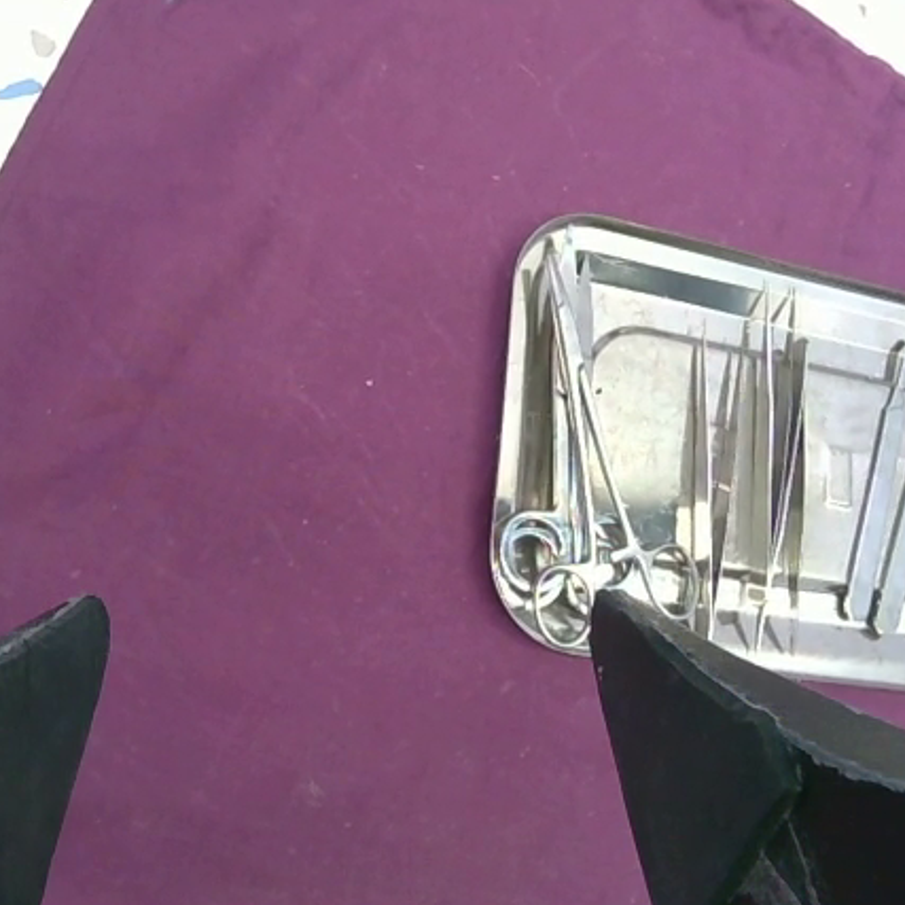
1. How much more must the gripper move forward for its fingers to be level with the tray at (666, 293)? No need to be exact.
19cm
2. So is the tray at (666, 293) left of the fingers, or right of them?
right
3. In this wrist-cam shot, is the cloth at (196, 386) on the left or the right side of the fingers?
left
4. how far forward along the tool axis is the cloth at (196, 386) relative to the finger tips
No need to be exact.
12cm
